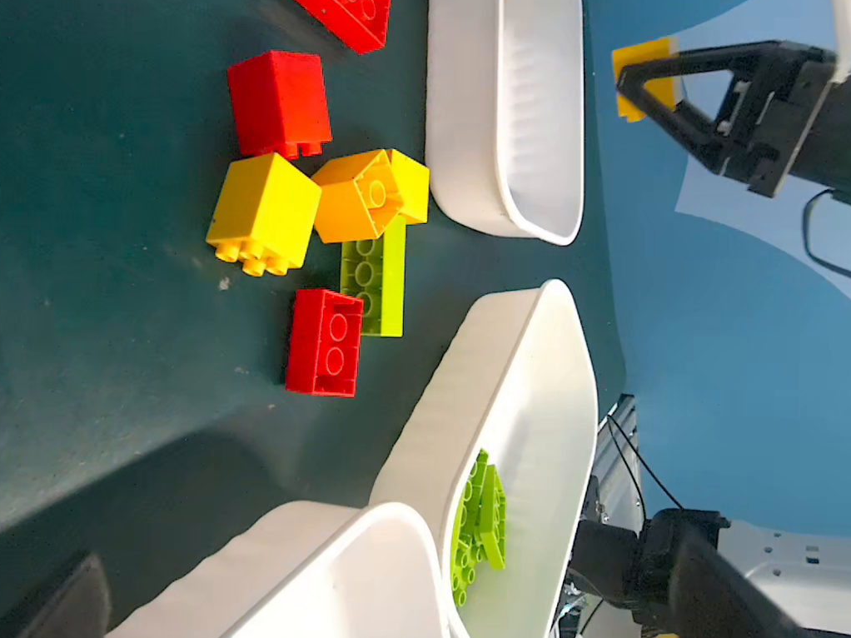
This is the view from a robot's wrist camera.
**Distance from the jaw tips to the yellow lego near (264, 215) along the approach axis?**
0.153 m

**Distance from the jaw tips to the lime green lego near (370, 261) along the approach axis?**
0.207 m

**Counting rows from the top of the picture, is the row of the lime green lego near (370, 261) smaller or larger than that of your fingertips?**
Smaller

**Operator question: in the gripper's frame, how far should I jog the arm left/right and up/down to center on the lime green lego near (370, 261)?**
0.008 m left, then 0.058 m down

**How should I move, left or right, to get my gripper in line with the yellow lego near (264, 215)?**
Left

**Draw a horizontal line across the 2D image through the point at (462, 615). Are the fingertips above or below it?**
Above

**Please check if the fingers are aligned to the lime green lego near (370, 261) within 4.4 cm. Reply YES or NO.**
NO

